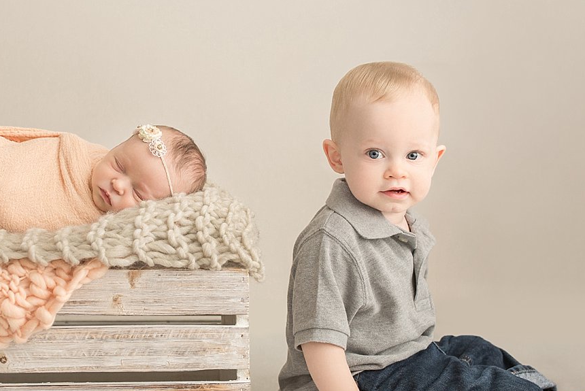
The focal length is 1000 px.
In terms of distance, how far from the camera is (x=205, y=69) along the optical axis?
2.81 m

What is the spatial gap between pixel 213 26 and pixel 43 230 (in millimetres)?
1441

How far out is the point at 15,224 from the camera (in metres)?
1.55

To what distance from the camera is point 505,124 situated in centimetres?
292

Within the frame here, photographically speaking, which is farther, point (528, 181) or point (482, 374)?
point (528, 181)

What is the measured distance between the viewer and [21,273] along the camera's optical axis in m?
1.46

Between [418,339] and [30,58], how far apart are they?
1498 mm

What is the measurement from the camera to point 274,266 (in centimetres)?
287

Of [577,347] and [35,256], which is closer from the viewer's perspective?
[35,256]

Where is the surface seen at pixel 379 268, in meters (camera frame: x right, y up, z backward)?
(0.15, -0.13, -1.75)

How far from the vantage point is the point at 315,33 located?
2854mm

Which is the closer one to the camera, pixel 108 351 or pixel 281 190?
pixel 108 351

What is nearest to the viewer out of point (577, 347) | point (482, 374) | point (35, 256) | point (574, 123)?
point (35, 256)

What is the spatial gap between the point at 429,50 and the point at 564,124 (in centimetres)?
45

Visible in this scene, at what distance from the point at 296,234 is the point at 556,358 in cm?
80

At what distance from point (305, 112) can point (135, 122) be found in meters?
0.48

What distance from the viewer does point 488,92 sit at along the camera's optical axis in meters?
2.90

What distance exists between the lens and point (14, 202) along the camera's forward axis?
156 cm

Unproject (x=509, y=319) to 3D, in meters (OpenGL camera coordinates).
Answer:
(0.58, -0.33, -2.72)

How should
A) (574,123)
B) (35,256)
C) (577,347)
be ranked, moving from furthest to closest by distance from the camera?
1. (574,123)
2. (577,347)
3. (35,256)

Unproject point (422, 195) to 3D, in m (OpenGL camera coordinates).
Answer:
(0.23, 0.00, -1.77)

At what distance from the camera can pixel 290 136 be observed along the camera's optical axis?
9.34 ft

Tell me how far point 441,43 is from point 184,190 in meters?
1.39
